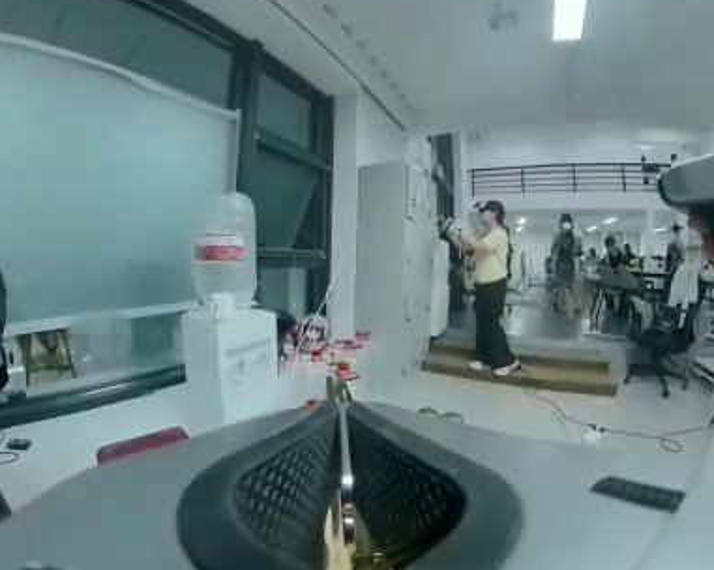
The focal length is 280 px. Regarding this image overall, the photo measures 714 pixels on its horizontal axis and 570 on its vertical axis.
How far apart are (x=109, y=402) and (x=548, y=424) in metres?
2.534

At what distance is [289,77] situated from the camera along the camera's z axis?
186.6 cm

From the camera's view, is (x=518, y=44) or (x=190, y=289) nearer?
(x=190, y=289)

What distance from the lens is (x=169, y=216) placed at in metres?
1.257

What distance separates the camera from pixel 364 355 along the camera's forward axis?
1954 millimetres

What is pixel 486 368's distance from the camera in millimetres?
2364

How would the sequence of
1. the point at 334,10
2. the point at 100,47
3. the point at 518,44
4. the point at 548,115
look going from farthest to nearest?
the point at 548,115 → the point at 518,44 → the point at 334,10 → the point at 100,47

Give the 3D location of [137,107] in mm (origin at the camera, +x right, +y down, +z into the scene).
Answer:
(-1050, -862, 991)

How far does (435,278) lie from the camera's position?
2.769m

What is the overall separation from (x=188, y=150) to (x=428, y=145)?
3575mm

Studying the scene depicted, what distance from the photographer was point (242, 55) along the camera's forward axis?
146.5 cm

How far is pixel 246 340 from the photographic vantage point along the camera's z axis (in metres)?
1.021

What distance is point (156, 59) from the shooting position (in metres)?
1.052

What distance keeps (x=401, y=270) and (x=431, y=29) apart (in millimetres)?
1872

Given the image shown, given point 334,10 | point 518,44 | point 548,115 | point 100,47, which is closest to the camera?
point 100,47

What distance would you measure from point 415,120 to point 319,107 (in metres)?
1.344

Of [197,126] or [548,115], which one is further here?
[548,115]

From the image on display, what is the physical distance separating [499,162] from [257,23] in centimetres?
663.5

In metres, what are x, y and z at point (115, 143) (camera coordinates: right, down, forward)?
(-1.099, -0.649, 0.941)

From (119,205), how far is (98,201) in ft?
0.325

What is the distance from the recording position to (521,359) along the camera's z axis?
2.427 meters

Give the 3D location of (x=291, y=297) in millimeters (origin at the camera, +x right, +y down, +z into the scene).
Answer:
(-595, 114, 2528)

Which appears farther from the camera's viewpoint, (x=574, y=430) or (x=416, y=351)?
(x=416, y=351)
